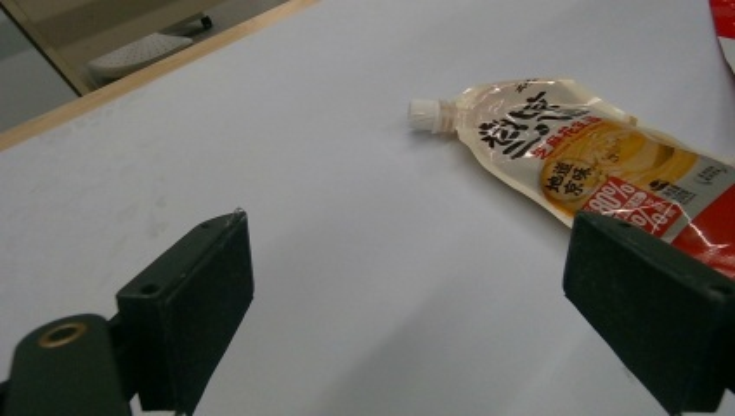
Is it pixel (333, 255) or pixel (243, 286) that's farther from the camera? Pixel (333, 255).
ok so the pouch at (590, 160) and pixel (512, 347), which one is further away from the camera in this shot The pouch at (590, 160).
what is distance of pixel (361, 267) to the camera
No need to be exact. 179 millimeters.
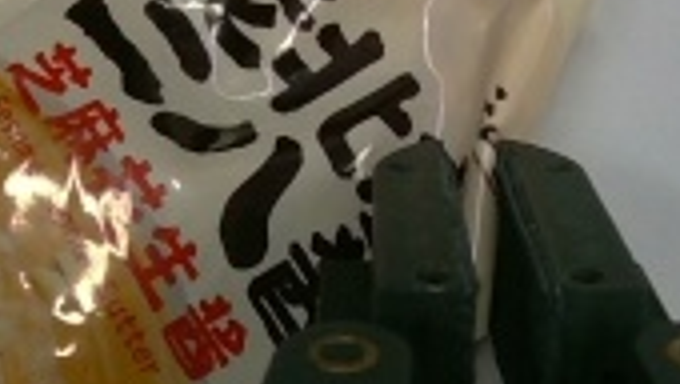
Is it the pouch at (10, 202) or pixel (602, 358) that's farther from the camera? The pouch at (10, 202).
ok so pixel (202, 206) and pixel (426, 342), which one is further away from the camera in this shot Pixel (202, 206).
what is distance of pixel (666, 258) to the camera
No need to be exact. 110 millimeters.
